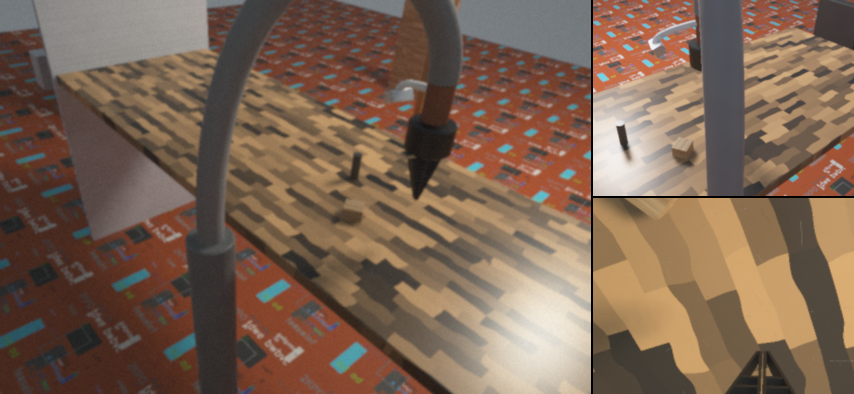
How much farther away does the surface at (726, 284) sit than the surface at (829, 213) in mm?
34 millimeters
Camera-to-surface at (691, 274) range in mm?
255 millimeters
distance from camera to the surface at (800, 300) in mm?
253 millimeters
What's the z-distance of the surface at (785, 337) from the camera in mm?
269 millimeters
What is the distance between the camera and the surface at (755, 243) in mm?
238 millimeters
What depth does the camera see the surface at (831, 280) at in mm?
242 millimeters
